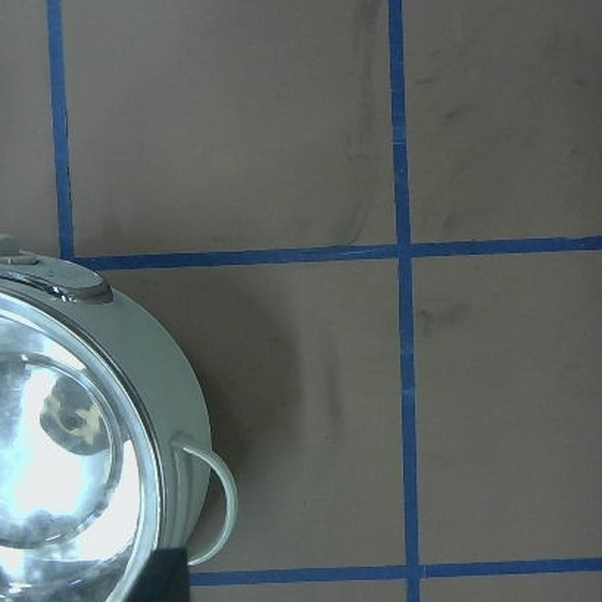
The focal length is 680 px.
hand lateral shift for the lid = left: 22.0 centimeters
